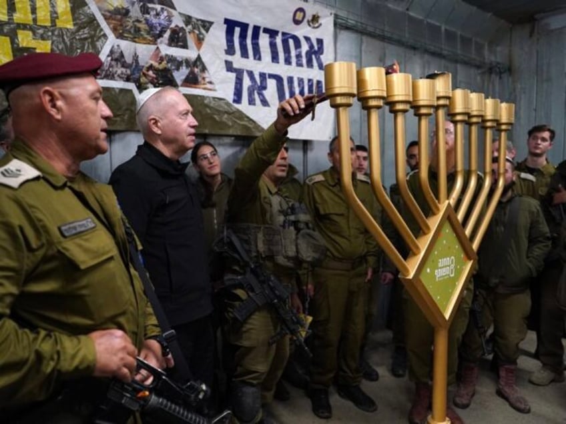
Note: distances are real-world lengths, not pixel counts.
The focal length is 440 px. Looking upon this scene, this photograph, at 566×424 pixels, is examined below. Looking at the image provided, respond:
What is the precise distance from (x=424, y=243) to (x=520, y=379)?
74.8 inches

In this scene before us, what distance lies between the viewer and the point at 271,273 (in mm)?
1803

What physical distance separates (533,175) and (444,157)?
1.99 metres

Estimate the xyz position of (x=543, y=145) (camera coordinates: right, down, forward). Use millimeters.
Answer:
(1608, -410, 2721)

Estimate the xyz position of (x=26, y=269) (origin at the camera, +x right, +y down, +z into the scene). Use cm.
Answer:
(-42, 9, 72)

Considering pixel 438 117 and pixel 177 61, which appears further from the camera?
pixel 177 61

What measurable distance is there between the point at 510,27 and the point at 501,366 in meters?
3.20

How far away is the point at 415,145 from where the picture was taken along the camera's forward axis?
9.66 feet

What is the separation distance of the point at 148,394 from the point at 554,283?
2.34 metres

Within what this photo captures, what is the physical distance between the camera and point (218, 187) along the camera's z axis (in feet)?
7.18

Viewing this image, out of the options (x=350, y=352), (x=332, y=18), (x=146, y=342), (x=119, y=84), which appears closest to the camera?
(x=146, y=342)

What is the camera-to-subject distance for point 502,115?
1331mm

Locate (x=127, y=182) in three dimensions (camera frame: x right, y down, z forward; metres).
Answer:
(-0.48, -0.09, 1.36)

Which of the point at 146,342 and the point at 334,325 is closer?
the point at 146,342

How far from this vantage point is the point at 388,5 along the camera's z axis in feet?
10.1

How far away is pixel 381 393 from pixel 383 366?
344 millimetres

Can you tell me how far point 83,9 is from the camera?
176cm

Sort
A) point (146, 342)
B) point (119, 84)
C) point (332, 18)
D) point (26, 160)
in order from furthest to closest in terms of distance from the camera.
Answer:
1. point (332, 18)
2. point (119, 84)
3. point (146, 342)
4. point (26, 160)

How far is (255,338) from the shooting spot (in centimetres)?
164

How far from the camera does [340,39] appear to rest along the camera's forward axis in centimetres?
283

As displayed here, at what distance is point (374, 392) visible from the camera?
234 cm

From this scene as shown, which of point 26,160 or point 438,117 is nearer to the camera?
point 26,160

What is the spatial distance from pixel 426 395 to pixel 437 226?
50.0 inches
